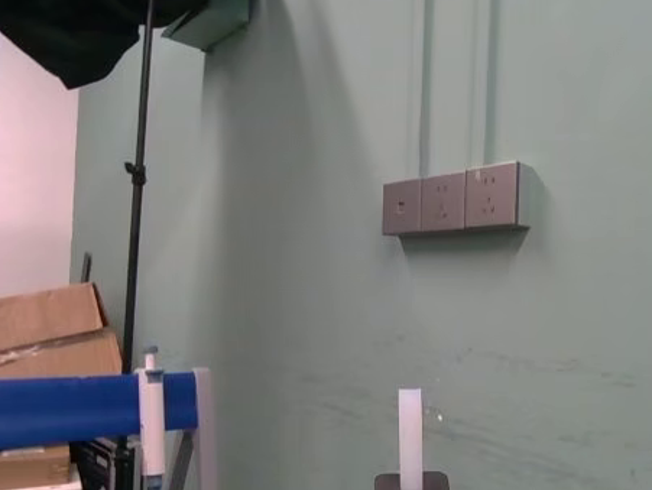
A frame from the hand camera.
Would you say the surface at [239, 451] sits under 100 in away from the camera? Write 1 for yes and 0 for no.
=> 1
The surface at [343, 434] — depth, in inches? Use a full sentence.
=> From the lens, the surface at [343, 434] is about 40.9 in away.
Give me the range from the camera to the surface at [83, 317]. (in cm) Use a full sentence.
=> The camera is separated from the surface at [83, 317] by 177.2 cm.
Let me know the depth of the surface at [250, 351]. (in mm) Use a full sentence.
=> The surface at [250, 351] appears at a camera distance of 1308 mm.
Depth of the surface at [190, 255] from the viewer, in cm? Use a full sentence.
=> The estimated depth of the surface at [190, 255] from the camera is 159.6 cm.
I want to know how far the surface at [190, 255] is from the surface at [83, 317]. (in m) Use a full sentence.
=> The real-world distance between the surface at [190, 255] and the surface at [83, 317] is approximately 0.447 m.
